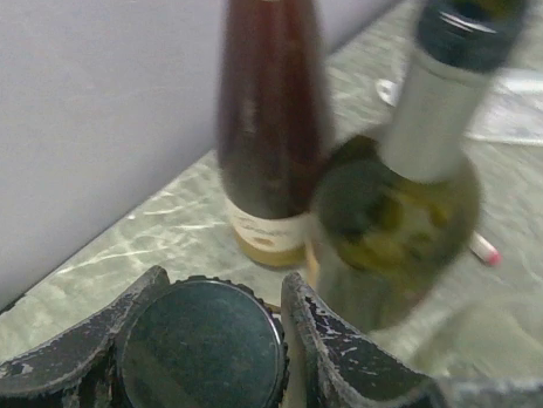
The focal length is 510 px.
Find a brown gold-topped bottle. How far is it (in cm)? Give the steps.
Location: (269, 113)
Edges: (218, 102), (328, 102)
Span in pixels = 328 - 218 = 110 px
Physical span ≈ 5.4 cm
Depth = focal length * physical span / span in pixels = 510 * 5.4 / 110 = 25.0 cm
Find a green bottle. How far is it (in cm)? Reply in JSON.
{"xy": [398, 206], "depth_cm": 20.3}
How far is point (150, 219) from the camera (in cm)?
43.6
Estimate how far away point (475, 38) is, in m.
0.134
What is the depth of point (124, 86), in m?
0.348
